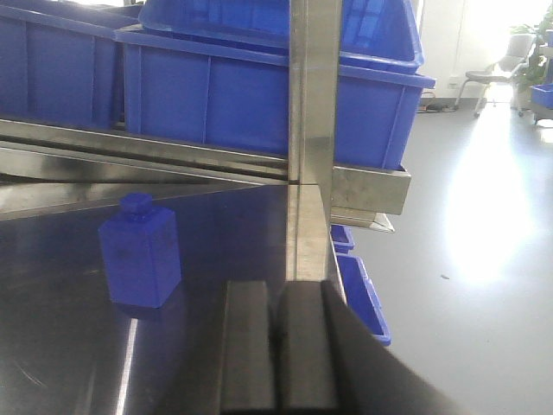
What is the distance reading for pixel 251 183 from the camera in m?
0.627

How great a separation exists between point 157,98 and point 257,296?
0.605 metres

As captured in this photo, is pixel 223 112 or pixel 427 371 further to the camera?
pixel 427 371

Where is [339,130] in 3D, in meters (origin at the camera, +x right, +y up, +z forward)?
(0.099, 0.097, 0.667)

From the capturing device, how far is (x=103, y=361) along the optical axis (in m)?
0.294

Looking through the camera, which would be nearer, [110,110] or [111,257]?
[111,257]

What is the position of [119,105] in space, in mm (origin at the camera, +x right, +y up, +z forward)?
(-271, 152, 746)

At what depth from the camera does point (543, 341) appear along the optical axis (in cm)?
130.2

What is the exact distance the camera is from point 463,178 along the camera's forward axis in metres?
2.482

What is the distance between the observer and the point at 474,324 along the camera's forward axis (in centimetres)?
137.5

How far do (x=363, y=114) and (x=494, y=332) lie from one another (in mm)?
1034

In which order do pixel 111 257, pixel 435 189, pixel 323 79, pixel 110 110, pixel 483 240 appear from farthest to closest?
pixel 435 189 → pixel 483 240 → pixel 110 110 → pixel 323 79 → pixel 111 257

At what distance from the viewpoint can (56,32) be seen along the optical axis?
66.9cm

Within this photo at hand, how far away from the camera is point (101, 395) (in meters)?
0.269

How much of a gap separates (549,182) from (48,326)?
268.4 cm

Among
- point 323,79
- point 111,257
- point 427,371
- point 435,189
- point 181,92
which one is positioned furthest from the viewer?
point 435,189

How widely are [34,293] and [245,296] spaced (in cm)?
33.1

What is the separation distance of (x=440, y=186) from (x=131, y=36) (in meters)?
2.121

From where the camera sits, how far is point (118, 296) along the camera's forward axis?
356 millimetres

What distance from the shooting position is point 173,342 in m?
0.313

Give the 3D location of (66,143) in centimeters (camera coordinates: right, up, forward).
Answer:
(-31.7, 7.5, 65.3)

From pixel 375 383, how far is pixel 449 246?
1.892m

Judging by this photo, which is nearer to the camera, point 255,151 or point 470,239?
point 255,151
